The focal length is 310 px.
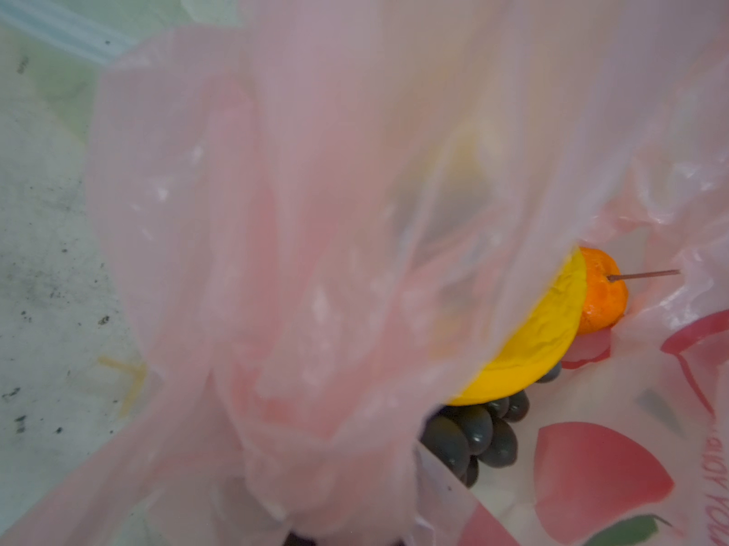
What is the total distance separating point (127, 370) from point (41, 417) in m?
0.03

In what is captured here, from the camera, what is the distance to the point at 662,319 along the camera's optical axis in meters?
0.19

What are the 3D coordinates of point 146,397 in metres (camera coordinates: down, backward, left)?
(0.049, -0.124, 0.091)

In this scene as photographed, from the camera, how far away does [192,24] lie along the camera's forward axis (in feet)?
0.50

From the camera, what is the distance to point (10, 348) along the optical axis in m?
0.11

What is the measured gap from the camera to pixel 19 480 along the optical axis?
0.349 ft

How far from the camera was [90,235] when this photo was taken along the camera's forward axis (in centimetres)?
12.4

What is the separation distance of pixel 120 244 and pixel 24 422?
7.0cm

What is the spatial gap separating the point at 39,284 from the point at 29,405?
0.141ft

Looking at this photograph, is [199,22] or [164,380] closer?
[164,380]

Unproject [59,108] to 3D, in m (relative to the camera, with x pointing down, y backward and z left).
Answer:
(-0.067, -0.124, 0.133)

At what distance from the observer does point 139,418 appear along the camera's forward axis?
0.379 feet

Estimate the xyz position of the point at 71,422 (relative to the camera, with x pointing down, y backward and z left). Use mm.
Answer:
(54, -114, 114)

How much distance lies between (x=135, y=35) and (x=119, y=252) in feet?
0.33

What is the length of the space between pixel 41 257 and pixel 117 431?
0.07 metres

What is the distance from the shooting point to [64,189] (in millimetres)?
122

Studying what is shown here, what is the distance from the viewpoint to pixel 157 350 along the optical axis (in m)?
0.13

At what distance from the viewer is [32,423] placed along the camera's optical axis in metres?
0.11
